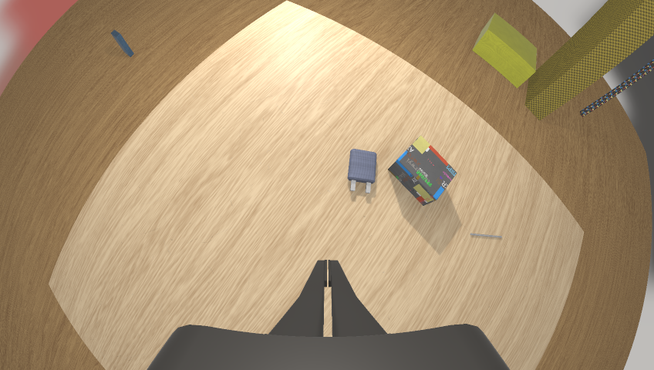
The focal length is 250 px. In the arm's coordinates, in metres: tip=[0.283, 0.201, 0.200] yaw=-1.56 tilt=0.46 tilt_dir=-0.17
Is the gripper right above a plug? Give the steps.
Plug: at (362, 168)
Where the gripper would land: (314, 255)
Offset right in the picture ≈ 0.064 m
Offset up in the picture ≈ 0.120 m
Picture right, in the arm's axes = (cos(yaw), sin(yaw)) = (cos(-1.56), sin(-1.56)) = (0.011, -1.000)
Picture up, in the arm's axes = (-sin(yaw), cos(yaw)) = (1.000, 0.011)
Move = offset right × picture right + offset up × picture up = 0.064 × (0.011, -1.000) + 0.120 × (1.000, 0.011) = (0.121, -0.063) m
Target = tip + move = (0.283, 0.201) + (0.121, -0.063) = (0.404, 0.138) m
Length of the move = √(0.121² + (-0.063)²) = 0.136 m
Lined up (within 0.02 m)? 0.136 ≥ 0.02, so no
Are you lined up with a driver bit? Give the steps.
Driver bit: at (486, 235)
Where the gripper would land: (314, 255)
Offset right in the picture ≈ 0.284 m
Offset up in the picture ≈ 0.017 m
Picture right, in the arm's axes = (cos(yaw), sin(yaw)) = (cos(-1.56), sin(-1.56)) = (0.011, -1.000)
Picture up, in the arm's axes = (-sin(yaw), cos(yaw)) = (1.000, 0.011)
Move = offset right × picture right + offset up × picture up = 0.284 × (0.011, -1.000) + 0.017 × (1.000, 0.011) = (0.020, -0.284) m
Target = tip + move = (0.283, 0.201) + (0.020, -0.284) = (0.303, -0.083) m
Length of the move = √(0.020² + (-0.284)²) = 0.285 m
Lined up (within 0.02 m)? 0.285 ≥ 0.02, so no
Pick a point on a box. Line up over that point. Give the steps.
Box: at (423, 171)
Where the gripper would land: (314, 255)
Offset right in the picture ≈ 0.145 m
Offset up in the picture ≈ 0.109 m
Picture right, in the arm's axes = (cos(yaw), sin(yaw)) = (cos(-1.56), sin(-1.56)) = (0.011, -1.000)
Picture up, in the arm's axes = (-sin(yaw), cos(yaw)) = (1.000, 0.011)
Move = offset right × picture right + offset up × picture up = 0.145 × (0.011, -1.000) + 0.109 × (1.000, 0.011) = (0.111, -0.144) m
Target = tip + move = (0.283, 0.201) + (0.111, -0.144) = (0.394, 0.057) m
Length of the move = √(0.111² + (-0.144)²) = 0.182 m
Lined up before moving (within 0.02 m)? 0.182 ≥ 0.02, so no
